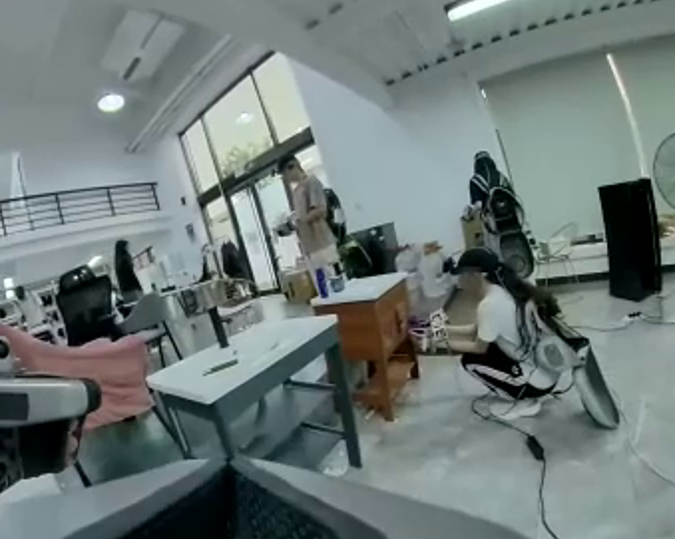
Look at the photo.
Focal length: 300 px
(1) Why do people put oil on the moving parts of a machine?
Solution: Oil reduces friction, so the parts move smoothly and wear out more slowly.
(2) What distance separates the surface at (222, 132) from the camera (metres)? Answer in a sentence.
Solution: That's 5.99 m.
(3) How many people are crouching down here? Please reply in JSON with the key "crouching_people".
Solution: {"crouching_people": 1}
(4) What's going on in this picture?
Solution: In a bright room with tables and tall windows, one person stands near the glass doors while another, wearing a dark cap, crouches beside a wooden cabinet with a white top.
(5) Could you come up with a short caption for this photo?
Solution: Two people busy in a bright, high-ceilinged workspace.
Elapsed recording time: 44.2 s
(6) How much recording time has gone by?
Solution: 44.2 seconds
